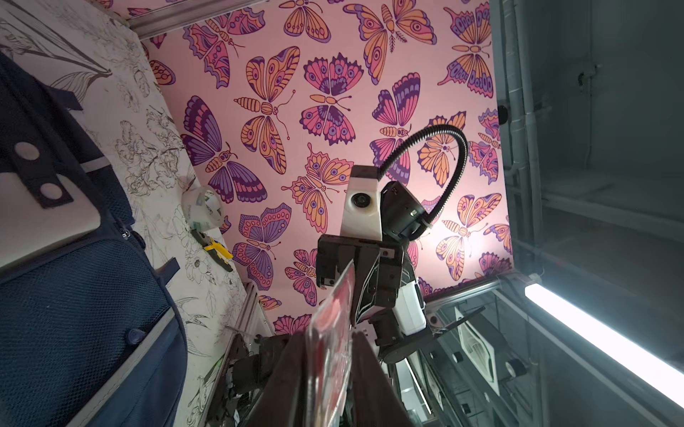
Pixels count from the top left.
Q: Compute the depth of the bag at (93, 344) in camera coordinates.
A: approx. 195 mm
Q: Lateral offset, tool tip to the bag?
A: left: 189 mm
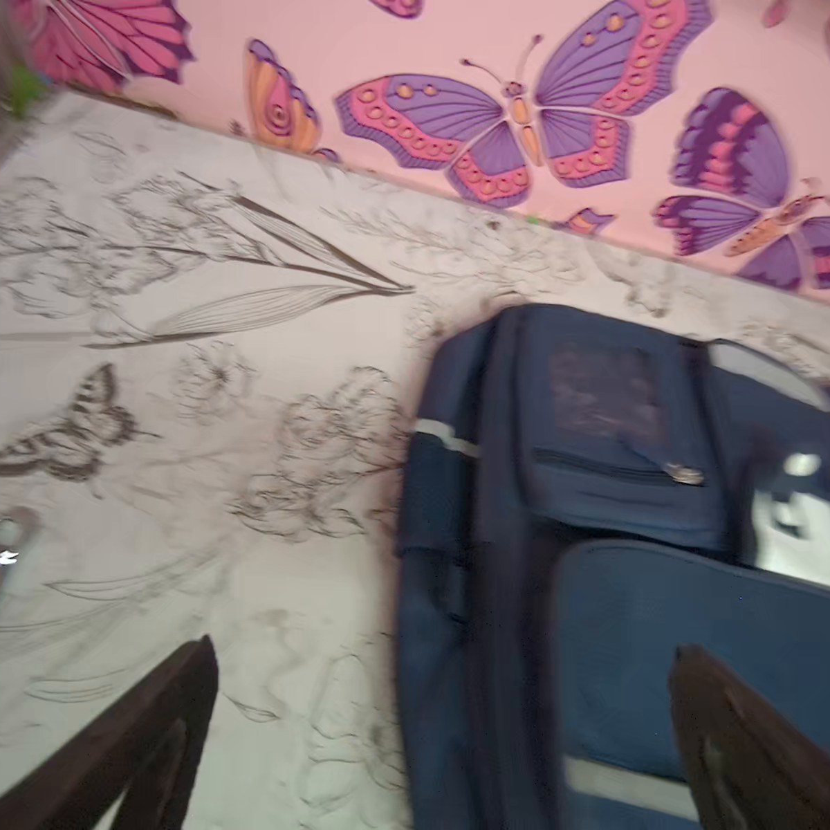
Q: Compute the depth of the bag at (648, 496) in camera coordinates.
A: approx. 279 mm
Q: Lateral offset, tool tip to the bag at (648, 496)?
A: right: 128 mm
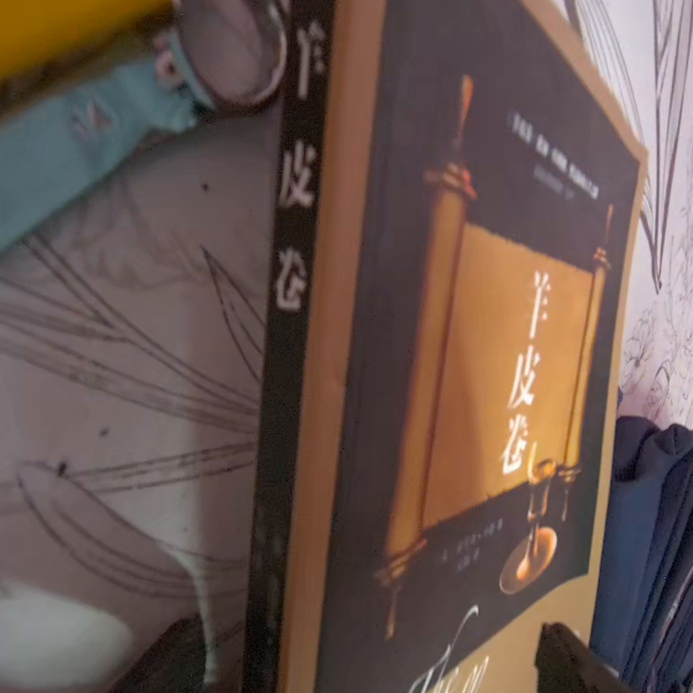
Q: Compute the depth of the book in camera coordinates.
A: approx. 83 mm
Q: Lateral offset, tool tip to the book?
A: right: 18 mm
